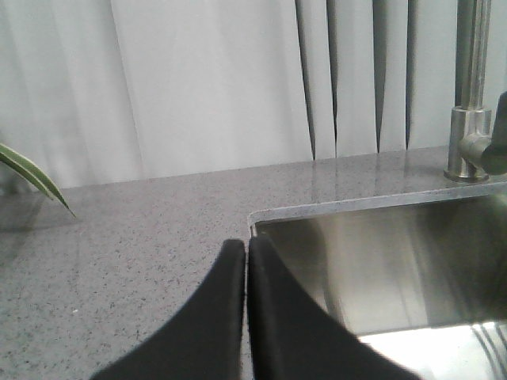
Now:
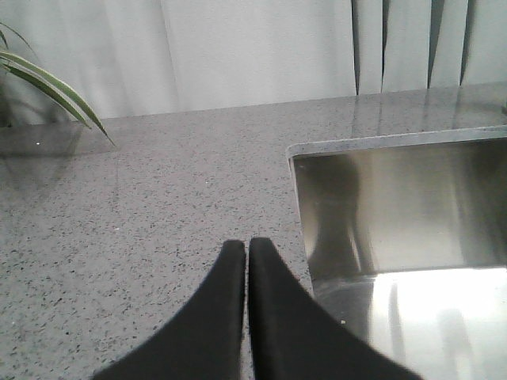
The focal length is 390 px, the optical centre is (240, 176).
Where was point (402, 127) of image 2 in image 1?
[355, 192]
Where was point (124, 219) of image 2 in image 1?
[83, 300]
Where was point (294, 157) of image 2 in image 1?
[256, 224]
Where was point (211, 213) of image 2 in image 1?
[172, 288]
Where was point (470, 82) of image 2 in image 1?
[414, 147]
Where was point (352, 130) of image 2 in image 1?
[310, 195]
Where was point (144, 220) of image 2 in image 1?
[104, 300]
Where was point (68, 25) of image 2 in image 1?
[32, 99]
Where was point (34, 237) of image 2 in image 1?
out of view
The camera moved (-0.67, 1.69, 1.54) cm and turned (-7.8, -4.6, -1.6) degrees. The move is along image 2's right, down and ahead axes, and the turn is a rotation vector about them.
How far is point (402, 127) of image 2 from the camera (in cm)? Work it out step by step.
Match in image 1: (355, 192)
Lens distortion: small
With the camera's turn undone = (355, 192) rotated by (7.8, 4.6, 1.6) degrees = (391, 142)
Parallax in y = 142 − 127 = 15 px
Pixels from centre = 142 − 176 = -34 px
Depth = (focal length × move down − pixels from centre × move ahead) / parallax = (390 × 1.69 − (-34) × 1.54) / 15 = (659.1 − (-52.36)) / 15 = 711.46 / 15 = 47.4 cm
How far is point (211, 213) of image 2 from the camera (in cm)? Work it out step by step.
Match in image 1: (172, 288)
Lens distortion: small
With the camera's turn undone = (172, 288) rotated by (7.8, 4.6, 1.6) degrees = (203, 230)
Parallax in y = 230 − 213 = 17 px
Pixels from centre = 230 − 176 = 54 px
Depth = (focal length × move down − pixels from centre × move ahead) / parallax = (390 × 1.69 − 54 × 1.54) / 17 = (659.1 − 83.16) / 17 = 575.94 / 17 = 33.9 cm
